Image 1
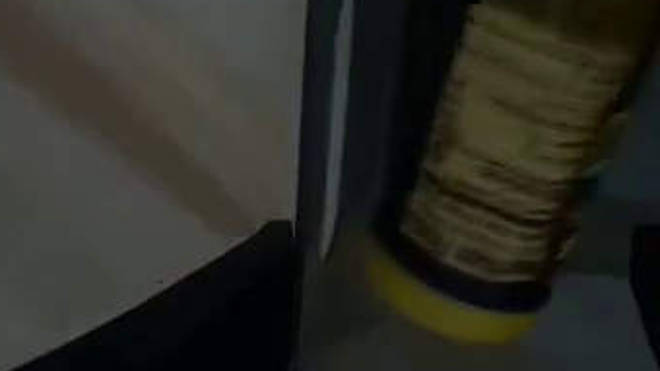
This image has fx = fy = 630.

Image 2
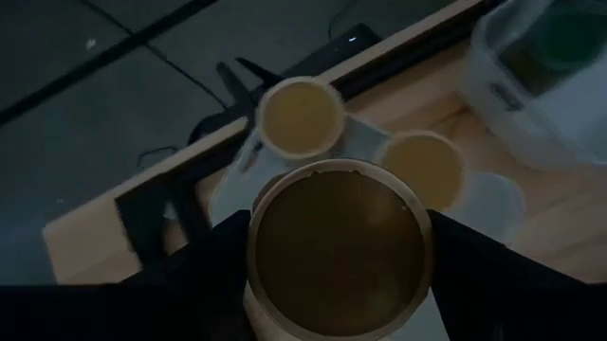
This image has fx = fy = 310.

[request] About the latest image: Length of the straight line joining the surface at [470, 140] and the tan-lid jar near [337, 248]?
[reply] about 254 millimetres
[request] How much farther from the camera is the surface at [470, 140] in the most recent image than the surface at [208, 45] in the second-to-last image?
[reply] 111 millimetres
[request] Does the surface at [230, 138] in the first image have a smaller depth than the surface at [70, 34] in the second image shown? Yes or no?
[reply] yes
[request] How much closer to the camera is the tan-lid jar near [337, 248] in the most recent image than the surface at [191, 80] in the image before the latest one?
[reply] 92 millimetres
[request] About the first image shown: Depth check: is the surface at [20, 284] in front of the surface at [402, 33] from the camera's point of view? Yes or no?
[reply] no
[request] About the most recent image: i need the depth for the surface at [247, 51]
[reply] about 1281 millimetres
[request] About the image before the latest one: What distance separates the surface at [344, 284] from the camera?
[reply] about 212 millimetres
